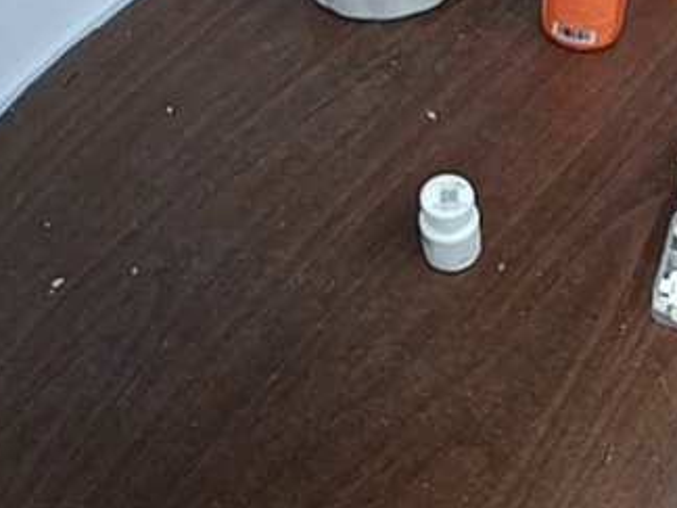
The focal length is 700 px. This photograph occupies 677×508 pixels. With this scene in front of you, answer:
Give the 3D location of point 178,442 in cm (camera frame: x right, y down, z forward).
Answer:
(-8.4, 9.5, 34.9)

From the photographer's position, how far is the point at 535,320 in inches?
13.54

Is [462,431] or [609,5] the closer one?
[462,431]

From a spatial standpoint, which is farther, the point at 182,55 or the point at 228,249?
the point at 182,55

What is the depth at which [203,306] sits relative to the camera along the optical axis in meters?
0.387

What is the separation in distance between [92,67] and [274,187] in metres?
0.208

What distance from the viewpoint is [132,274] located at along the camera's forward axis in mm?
407

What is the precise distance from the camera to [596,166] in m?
0.383

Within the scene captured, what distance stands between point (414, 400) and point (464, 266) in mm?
76

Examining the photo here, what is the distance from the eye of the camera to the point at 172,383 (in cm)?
36.6

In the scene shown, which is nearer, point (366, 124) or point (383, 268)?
point (383, 268)

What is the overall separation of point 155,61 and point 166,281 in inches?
7.45

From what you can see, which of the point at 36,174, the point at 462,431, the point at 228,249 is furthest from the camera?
the point at 36,174

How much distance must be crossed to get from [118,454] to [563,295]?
0.814 ft

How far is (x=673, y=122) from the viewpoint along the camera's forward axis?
1.276 feet

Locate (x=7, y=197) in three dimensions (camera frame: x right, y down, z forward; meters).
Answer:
(-0.235, -0.041, 0.462)

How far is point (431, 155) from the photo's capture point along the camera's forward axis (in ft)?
1.335

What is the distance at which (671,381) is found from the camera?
12.34 inches

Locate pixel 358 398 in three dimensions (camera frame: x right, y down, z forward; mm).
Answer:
(9, 71, 343)

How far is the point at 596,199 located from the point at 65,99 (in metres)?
0.382

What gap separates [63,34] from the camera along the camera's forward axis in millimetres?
542

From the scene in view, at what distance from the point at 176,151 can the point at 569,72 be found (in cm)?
25.7

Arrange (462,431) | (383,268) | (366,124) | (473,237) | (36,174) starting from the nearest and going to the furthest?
(462,431), (473,237), (383,268), (366,124), (36,174)
